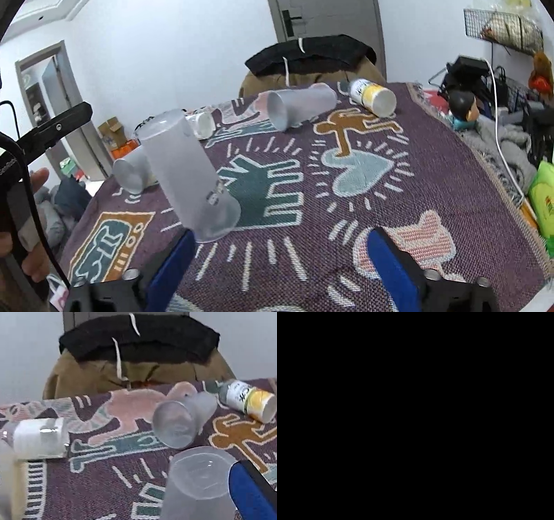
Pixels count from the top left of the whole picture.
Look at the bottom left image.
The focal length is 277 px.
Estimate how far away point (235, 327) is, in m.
1.42
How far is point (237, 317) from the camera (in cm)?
138.4
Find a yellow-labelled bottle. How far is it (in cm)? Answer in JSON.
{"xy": [249, 401], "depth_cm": 52.1}
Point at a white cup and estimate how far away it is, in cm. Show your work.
Position in the image: (174, 425)
Endpoints: (164, 401), (202, 429)
Size in the image = sqrt((202 - 164)**2 + (429 - 401)**2) = 47 px
True size ~ 8.1 cm
Distance from the camera = focal length * true size / size in the image = 277 * 8.1 / 47 = 47.7 cm
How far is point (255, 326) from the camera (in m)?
1.25
